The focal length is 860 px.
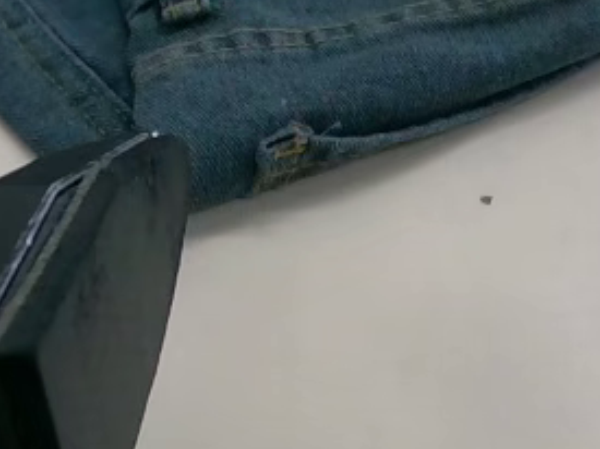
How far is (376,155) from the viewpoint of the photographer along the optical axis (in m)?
0.229

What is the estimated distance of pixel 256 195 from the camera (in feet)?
0.726

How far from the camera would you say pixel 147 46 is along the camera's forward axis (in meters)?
0.244

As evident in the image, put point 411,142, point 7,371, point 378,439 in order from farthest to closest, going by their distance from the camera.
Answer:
point 411,142, point 378,439, point 7,371

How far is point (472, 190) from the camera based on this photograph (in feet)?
0.721

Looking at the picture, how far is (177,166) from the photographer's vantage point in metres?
0.099

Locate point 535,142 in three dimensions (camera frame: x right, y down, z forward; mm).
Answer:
(65, -23, 232)

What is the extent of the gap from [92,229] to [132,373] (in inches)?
0.62

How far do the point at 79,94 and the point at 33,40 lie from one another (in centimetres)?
3.1

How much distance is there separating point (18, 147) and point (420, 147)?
0.107 metres

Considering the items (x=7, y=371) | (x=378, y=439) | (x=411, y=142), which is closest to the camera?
(x=7, y=371)

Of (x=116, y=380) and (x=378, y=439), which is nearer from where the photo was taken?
(x=116, y=380)

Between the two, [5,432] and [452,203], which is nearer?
[5,432]

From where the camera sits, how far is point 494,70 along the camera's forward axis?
0.236m

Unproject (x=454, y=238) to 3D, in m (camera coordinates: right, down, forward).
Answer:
(0.038, 0.003, 0.209)

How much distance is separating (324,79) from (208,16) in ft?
0.139

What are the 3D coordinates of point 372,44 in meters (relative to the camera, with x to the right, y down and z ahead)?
(0.020, -0.051, 0.239)

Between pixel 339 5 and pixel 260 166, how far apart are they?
0.065 meters

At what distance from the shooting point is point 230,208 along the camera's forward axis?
21.9cm

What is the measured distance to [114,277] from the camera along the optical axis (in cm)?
7.6

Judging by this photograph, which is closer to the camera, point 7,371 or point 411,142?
point 7,371

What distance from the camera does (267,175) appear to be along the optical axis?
219 millimetres

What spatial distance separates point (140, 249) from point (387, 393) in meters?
0.108
